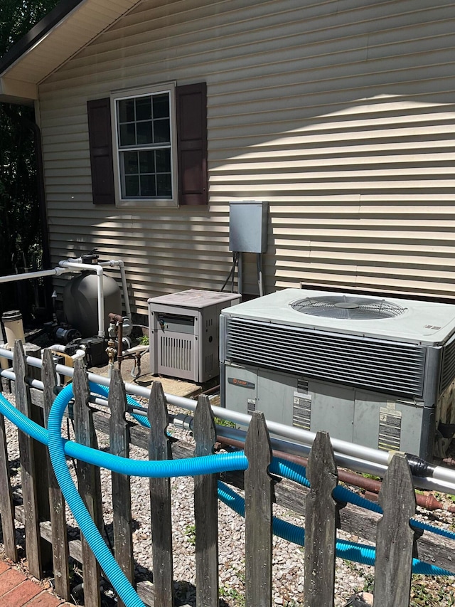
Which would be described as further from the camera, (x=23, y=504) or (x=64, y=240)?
(x=64, y=240)

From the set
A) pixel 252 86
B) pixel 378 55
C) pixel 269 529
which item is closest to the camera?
pixel 269 529

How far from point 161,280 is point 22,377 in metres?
4.64

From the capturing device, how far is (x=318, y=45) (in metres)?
5.15

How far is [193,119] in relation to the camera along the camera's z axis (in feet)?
20.4

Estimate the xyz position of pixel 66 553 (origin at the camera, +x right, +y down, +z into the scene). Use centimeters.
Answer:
(-75, 116, 235)

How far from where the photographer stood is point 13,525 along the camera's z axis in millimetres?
2643

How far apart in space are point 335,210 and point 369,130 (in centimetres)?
84

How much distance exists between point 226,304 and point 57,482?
10.5ft

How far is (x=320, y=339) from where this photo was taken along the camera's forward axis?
130 inches

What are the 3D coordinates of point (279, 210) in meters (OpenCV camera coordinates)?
(0.59, -1.05, 5.70)

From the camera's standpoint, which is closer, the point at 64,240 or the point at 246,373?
the point at 246,373

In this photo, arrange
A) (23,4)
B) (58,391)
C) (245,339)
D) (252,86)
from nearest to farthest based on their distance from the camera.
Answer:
(58,391) < (245,339) < (252,86) < (23,4)

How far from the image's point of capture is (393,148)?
4.84 m

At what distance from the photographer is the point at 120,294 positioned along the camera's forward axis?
707 cm

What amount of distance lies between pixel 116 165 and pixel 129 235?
98 centimetres

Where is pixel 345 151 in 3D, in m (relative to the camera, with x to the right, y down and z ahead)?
(1.19, -1.54, 5.14)

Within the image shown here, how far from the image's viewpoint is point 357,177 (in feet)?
16.8

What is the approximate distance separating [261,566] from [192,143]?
541 centimetres

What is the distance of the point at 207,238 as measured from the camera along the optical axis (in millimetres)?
6410

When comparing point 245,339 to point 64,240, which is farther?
point 64,240

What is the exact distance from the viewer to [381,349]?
308 cm

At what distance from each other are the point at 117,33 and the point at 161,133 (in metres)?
1.52
